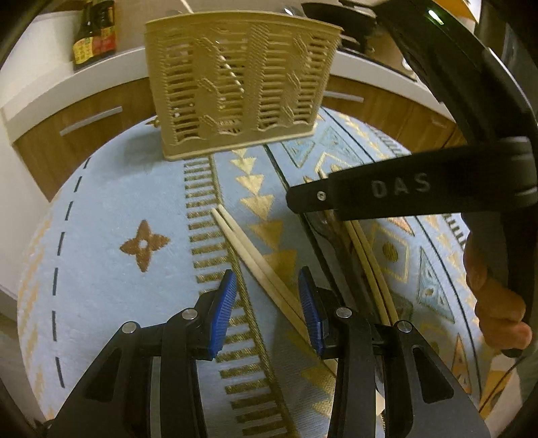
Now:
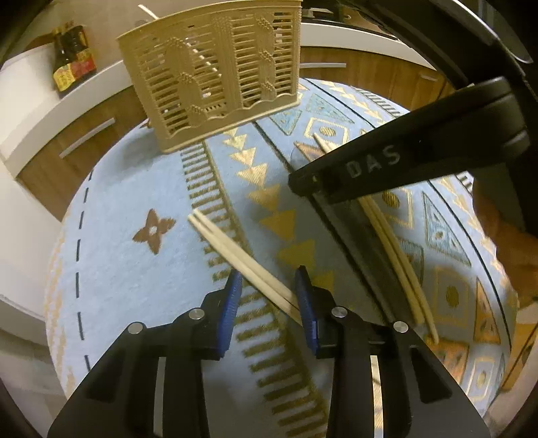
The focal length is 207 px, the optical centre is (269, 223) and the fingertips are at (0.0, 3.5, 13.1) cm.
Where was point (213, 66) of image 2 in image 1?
[236, 79]
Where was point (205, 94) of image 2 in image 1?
[222, 107]
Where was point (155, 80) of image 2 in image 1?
[174, 79]
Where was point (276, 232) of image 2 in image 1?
[273, 273]
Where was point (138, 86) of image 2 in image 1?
[154, 80]
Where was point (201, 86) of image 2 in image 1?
[220, 97]
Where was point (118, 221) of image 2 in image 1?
[108, 223]
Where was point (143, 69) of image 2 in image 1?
[164, 65]
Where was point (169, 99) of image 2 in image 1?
[184, 104]
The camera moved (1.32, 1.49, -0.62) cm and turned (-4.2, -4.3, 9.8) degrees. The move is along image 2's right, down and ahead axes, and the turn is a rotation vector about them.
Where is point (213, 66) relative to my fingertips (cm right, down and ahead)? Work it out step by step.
In image 1: (236, 79)
Lens distortion: too large to triangulate
Depth ≈ 14.6 cm
Right of the camera ≈ -5.2 cm
Down from the camera ≈ -14.4 cm
Offset = (right, down, depth) - fingertips = (-5.2, -14.4, 14.6) - (0.0, 3.5, 13.1) = (-5.2, -17.9, 1.5) cm
Would closing now pinch that exact spot? no
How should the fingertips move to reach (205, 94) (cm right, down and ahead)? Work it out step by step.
In image 1: (222, 107)
Lens distortion: too large to triangulate
Depth ≈ 17.6 cm
Right of the camera ≈ -6.6 cm
Down from the camera ≈ -13.2 cm
Offset = (right, down, depth) - fingertips = (-6.6, -13.2, 17.6) - (0.0, 3.5, 13.1) = (-6.6, -16.7, 4.5) cm
Would closing now pinch that exact spot? no
